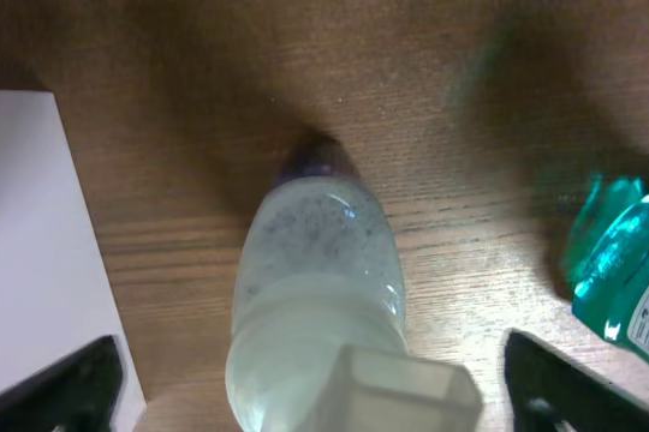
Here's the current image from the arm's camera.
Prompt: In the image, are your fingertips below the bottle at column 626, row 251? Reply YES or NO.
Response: YES

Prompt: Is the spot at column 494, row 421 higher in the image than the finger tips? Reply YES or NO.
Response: NO

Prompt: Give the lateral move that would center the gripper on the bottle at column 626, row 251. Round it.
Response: Right: 15 cm

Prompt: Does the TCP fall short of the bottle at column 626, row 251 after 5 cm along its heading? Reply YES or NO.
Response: YES

